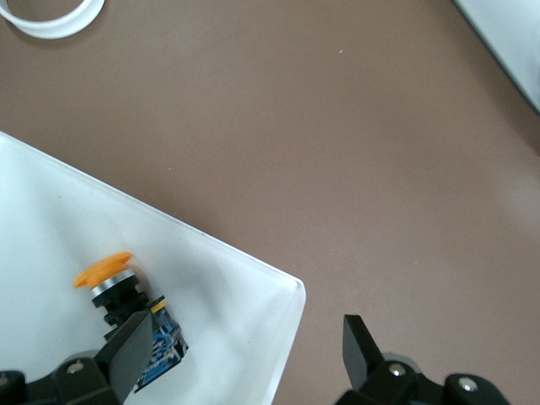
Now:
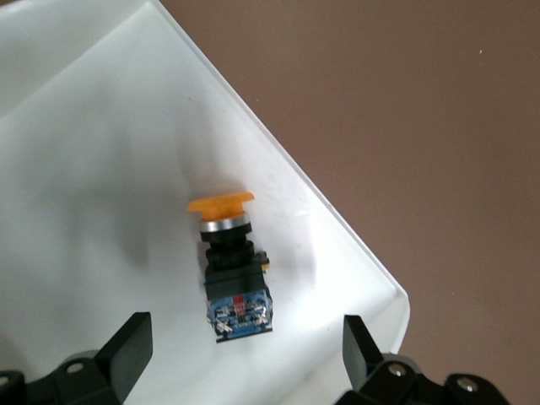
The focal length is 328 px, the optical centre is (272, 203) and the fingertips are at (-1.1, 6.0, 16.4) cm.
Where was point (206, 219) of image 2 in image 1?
[92, 287]
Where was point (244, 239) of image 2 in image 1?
[134, 291]
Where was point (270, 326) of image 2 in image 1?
[180, 357]
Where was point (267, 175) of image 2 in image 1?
[145, 229]
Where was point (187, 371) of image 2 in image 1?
out of view
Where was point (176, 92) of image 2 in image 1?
[46, 195]
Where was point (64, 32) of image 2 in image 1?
out of view
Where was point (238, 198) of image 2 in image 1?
[112, 260]
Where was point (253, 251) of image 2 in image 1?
[147, 297]
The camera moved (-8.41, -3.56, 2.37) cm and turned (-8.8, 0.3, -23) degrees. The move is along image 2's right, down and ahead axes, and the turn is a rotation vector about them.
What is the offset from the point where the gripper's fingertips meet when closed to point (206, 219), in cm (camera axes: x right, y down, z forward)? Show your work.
In image 1: (92, 287)
Lens distortion: small
Without the rotation = (92, 287) rotated by (8.8, -0.3, 23) degrees = (83, 160)
Disparity in x = 83 - 206 = -123 px
Pixels from centre = 83 - 272 = -189 px
Depth = (focal length * move right - pixels from centre * move ahead) / disparity = (328 * (-8.41) - (-189) * 2.37) / (-123) = (-2758.48 - (-447.93)) / (-123) = -2310.55 / (-123) = 18.8 cm
Right of the camera = (x - centre x) * depth / focal length = (206 - 272) * 18.8 / 328 = -3.8 cm
Down from the camera = (y - centre y) * depth / focal length = (219 - 203) * 18.8 / 328 = 0.9 cm
From the fingertips = (right, down, depth) - fingertips = (-3.8, 0.9, 18.8) - (-1.1, 6.0, 16.4) = (-2.7, -5.1, 2.4) cm
Between the fingers? no
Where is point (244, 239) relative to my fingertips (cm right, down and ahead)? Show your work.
In image 1: (134, 291)
Lens distortion: small
Without the rotation = (134, 291) rotated by (8.8, -0.3, 23) degrees = (121, 180)
Disparity in x = 121 - 244 = -123 px
Pixels from centre = 121 - 272 = -151 px
Depth = (focal length * move right - pixels from centre * move ahead) / disparity = (328 * (-8.41) - (-151) * 2.37) / (-123) = (-2758.48 - (-357.87)) / (-123) = -2400.61 / (-123) = 19.5 cm
Right of the camera = (x - centre x) * depth / focal length = (244 - 272) * 19.5 / 328 = -1.7 cm
Down from the camera = (y - centre y) * depth / focal length = (239 - 203) * 19.5 / 328 = 2.1 cm
From the fingertips = (right, down, depth) - fingertips = (-1.7, 2.1, 19.5) - (-1.1, 6.0, 16.4) = (-0.6, -3.9, 3.1) cm
Between the fingers? no
